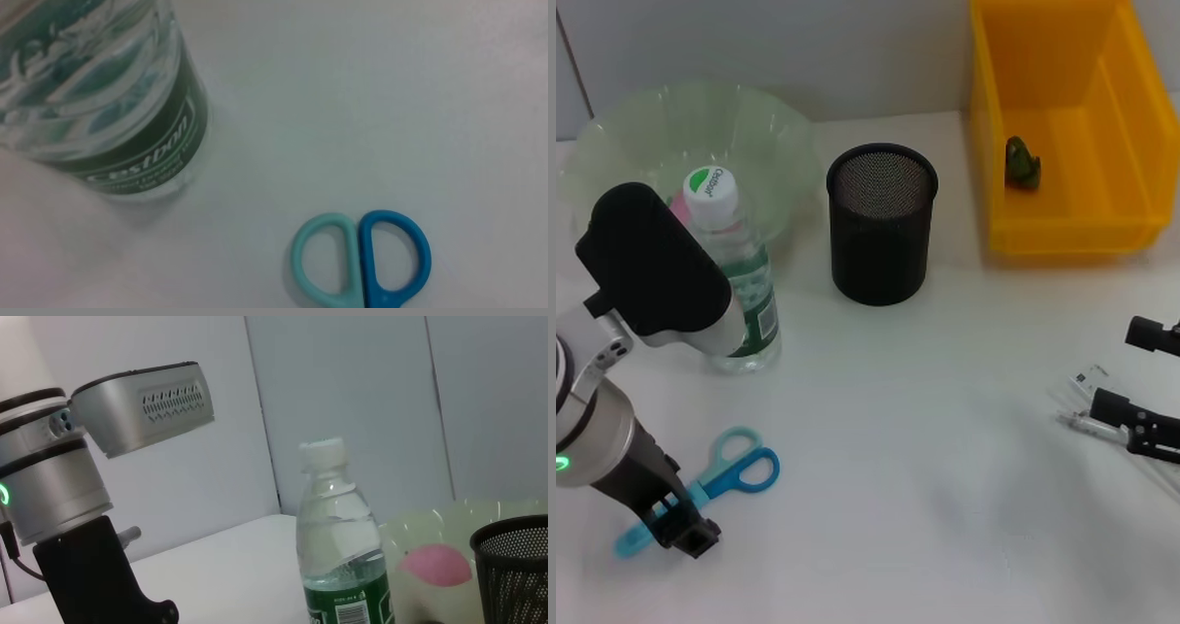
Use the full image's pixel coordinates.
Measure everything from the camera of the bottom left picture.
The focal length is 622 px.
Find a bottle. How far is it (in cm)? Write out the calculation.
Position in the image: (344, 567)
Endpoints: (299, 561), (381, 546)
Span in pixels = √((381 - 299)² + (561 - 546)²) = 83 px
Physical span ≈ 5.6 cm
Depth = focal length × physical span / span in pixels = 622 × 5.6 / 83 = 42.0 cm
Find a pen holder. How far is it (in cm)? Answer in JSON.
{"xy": [544, 586], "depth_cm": 34.9}
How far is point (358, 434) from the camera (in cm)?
81.7
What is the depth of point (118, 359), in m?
0.879
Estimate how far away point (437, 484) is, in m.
0.716
